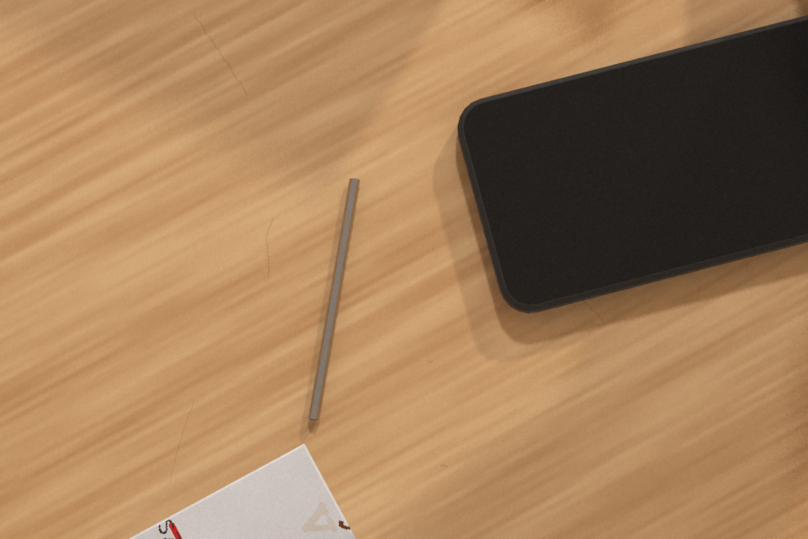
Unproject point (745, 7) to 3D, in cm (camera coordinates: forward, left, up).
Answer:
(99.5, -11.8, 9.0)

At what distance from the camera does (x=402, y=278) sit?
3.208 feet

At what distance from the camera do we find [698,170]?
97.7 cm

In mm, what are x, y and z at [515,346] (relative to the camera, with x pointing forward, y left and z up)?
(974, -38, -26)

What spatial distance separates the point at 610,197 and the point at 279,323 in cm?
12.0

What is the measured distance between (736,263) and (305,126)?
0.154m

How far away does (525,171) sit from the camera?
976mm

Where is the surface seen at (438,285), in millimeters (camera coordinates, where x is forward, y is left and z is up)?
(978, -12, -6)

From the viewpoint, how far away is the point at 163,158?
3.229ft

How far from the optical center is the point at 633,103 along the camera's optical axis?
3.216ft

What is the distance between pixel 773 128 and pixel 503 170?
93mm

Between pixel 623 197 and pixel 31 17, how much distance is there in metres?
0.212

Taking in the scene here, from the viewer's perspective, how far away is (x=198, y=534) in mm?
936

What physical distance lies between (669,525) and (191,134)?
209 millimetres

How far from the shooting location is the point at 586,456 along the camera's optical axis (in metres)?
0.968

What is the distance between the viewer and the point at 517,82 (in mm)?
990

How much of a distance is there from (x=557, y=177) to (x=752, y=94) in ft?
0.238

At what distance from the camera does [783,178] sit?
976 mm
